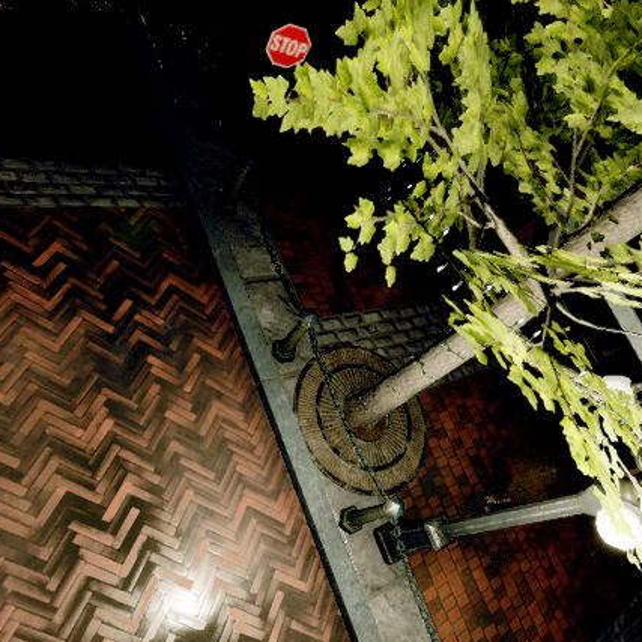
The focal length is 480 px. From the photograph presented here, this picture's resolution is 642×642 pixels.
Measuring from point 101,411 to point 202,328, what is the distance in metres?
1.37

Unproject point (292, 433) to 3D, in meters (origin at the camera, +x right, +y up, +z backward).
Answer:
(-0.30, -1.23, -5.10)

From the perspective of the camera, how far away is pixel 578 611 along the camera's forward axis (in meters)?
5.80

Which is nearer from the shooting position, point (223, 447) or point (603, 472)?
point (603, 472)

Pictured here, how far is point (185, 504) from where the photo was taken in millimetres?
4415

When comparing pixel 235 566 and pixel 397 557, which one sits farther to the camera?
pixel 397 557

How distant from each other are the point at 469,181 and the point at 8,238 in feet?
14.8

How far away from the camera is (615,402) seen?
2.05 metres

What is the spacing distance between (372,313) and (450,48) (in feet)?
15.1

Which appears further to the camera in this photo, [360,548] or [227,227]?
[227,227]

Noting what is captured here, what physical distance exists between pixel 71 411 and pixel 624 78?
17.7 ft

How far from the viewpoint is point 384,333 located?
6475 mm

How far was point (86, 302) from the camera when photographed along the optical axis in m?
4.93

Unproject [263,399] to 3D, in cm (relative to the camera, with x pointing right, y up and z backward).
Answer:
(-62, -87, -524)

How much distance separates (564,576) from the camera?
5.97m

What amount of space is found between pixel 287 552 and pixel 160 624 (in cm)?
128

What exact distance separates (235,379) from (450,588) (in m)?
3.36

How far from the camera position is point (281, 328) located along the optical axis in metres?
5.71

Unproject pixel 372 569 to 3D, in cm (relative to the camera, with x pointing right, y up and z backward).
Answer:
(53, -259, -479)

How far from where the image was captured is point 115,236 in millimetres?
5437

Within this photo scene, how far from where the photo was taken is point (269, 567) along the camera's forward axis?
4.48 metres

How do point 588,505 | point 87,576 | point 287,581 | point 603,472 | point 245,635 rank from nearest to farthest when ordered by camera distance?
point 603,472
point 588,505
point 87,576
point 245,635
point 287,581

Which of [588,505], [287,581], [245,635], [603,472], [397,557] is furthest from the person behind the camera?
[397,557]
